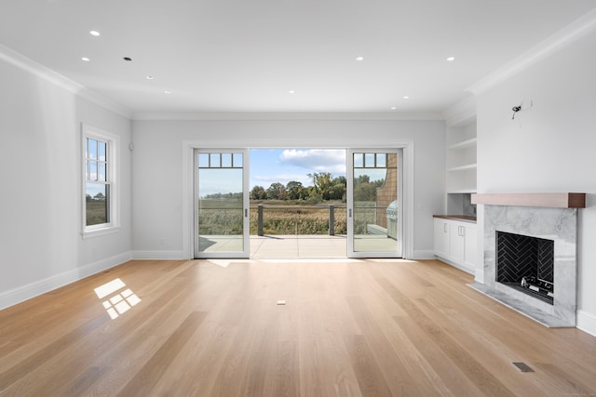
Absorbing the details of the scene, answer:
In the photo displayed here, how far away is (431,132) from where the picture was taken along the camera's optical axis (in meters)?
5.95

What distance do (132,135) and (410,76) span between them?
16.0 ft

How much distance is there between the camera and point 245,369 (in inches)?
86.4

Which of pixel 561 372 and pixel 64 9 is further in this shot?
pixel 64 9

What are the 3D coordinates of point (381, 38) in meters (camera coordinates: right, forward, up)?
(0.81, 3.11, 1.56)

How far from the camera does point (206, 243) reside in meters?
6.04

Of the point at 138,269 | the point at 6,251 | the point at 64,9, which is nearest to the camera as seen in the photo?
the point at 64,9

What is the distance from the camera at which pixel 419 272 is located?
4.92 m

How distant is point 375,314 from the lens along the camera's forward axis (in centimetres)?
320

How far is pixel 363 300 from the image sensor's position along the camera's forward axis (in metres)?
3.62

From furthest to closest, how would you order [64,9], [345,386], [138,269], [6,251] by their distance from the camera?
[138,269] > [6,251] > [64,9] > [345,386]

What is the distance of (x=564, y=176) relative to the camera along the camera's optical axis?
3.04 metres

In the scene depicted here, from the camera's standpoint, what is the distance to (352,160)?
602 centimetres

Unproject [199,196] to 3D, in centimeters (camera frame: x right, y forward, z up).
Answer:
(-186, 604, 4)

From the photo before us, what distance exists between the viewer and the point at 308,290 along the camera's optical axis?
404 cm

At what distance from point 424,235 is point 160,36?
17.0 feet

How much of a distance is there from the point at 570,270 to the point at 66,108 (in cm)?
609

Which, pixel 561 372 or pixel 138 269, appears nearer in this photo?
pixel 561 372

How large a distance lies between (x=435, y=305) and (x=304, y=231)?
596 centimetres

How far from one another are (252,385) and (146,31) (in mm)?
3114

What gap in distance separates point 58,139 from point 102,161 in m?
1.13

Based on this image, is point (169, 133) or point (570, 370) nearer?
point (570, 370)

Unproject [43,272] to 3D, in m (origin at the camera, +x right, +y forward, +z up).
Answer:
(-3.12, 3.90, -0.91)
